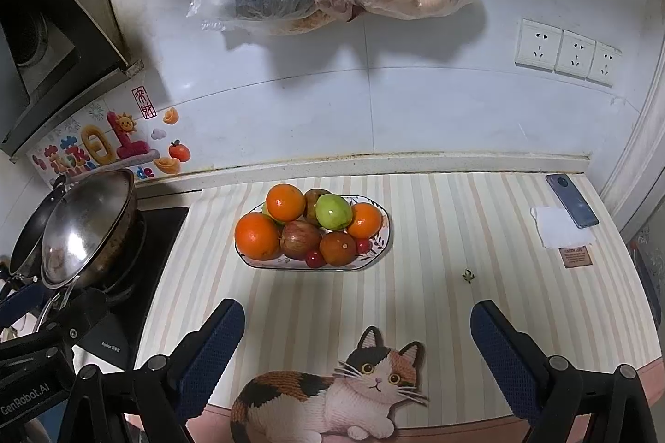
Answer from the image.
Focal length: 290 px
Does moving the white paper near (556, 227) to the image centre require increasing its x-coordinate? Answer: no
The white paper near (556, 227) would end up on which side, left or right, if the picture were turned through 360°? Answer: right
